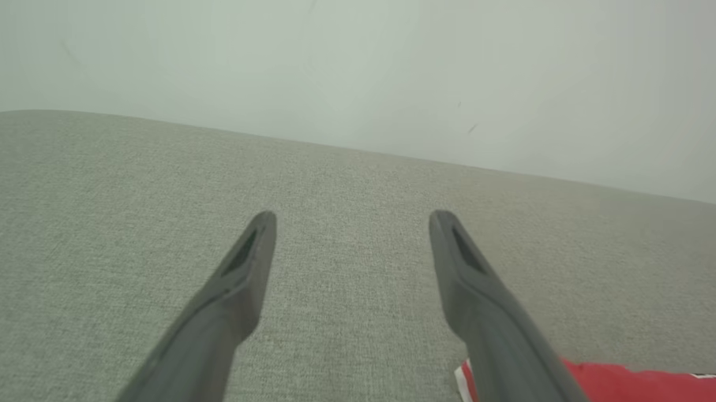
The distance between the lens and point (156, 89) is 0.514 m.
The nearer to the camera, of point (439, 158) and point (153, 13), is point (153, 13).
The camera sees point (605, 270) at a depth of 0.288 m.
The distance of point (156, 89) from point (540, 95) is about 0.548 m.
